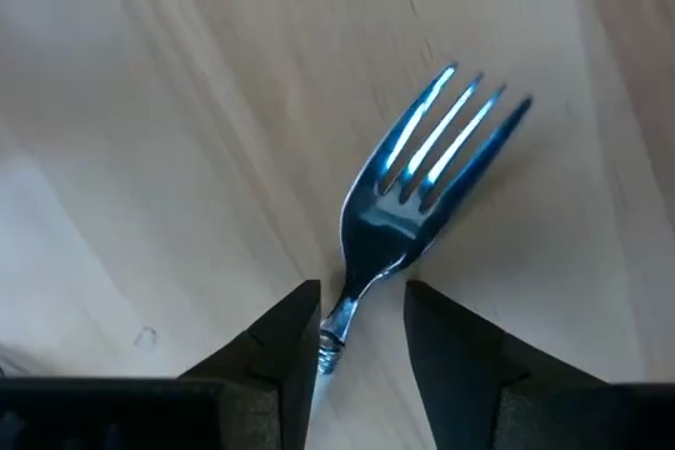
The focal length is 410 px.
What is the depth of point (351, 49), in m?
0.08
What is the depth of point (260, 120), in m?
0.09
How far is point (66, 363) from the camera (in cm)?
13.2
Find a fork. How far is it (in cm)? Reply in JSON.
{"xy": [393, 219], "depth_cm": 9.3}
